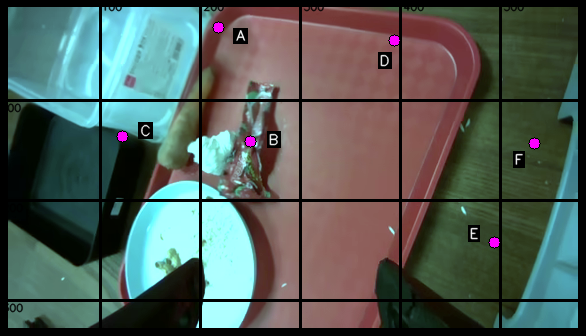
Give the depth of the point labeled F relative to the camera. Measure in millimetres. approximately 218 millimeters
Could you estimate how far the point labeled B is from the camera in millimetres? approximately 297 millimeters
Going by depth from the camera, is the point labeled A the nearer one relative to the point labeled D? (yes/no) no
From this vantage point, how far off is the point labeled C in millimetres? approximately 360 millimeters
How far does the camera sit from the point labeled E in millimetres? approximately 221 millimeters
